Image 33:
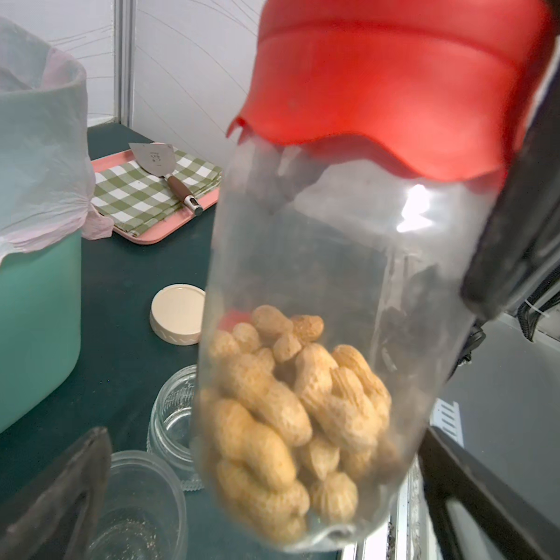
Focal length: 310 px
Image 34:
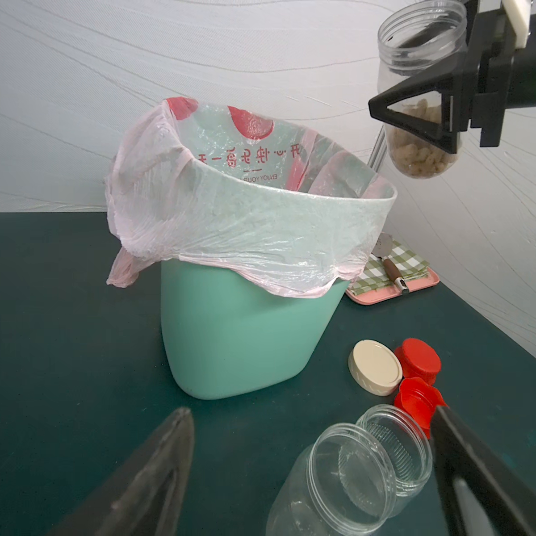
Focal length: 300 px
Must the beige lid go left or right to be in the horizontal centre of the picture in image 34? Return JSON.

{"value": "left"}

